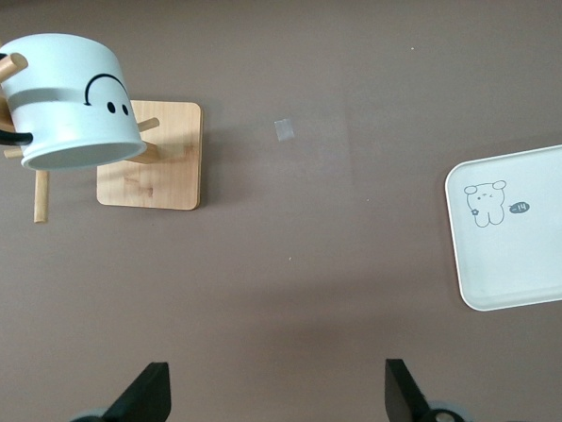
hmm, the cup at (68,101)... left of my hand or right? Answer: Left
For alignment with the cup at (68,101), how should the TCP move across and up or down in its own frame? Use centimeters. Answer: 16.6 cm left, 14.9 cm up
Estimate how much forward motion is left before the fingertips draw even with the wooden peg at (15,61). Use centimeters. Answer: 7.3 cm
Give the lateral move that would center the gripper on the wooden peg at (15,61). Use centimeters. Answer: 16.6 cm left
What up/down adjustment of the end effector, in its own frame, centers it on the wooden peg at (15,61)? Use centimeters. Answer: 16.0 cm up
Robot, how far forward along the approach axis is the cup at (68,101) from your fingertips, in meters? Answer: 0.120 m
